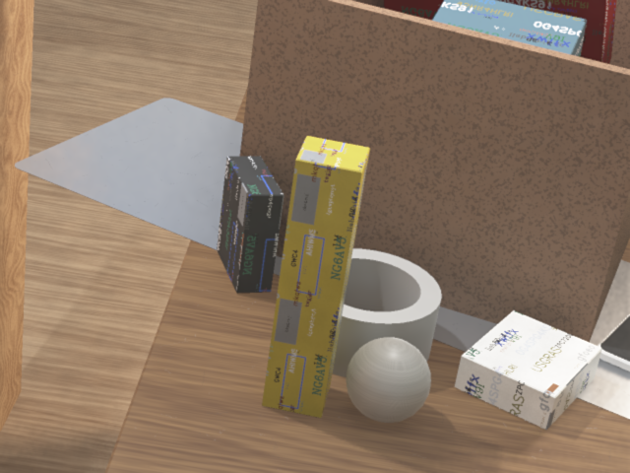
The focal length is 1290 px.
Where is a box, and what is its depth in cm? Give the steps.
Position in the image: (528, 369)
Edge pixels: (476, 343), (580, 392)
Span in pixels = √((580 − 476)² + (392 − 343)²) = 115 px
Real span ≈ 8.2 cm
Depth = focal length × real span / span in pixels = 1290 × 8.2 / 115 = 92.0 cm
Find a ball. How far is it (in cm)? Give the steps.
Position in the image: (388, 379)
Edge pixels: (350, 360), (425, 398)
Span in pixels = √((425 − 350)² + (398 − 360)²) = 84 px
Real span ≈ 5.5 cm
Depth = focal length × real span / span in pixels = 1290 × 5.5 / 84 = 84.5 cm
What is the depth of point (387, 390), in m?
0.834
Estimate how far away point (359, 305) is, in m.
0.984
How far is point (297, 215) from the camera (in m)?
0.796
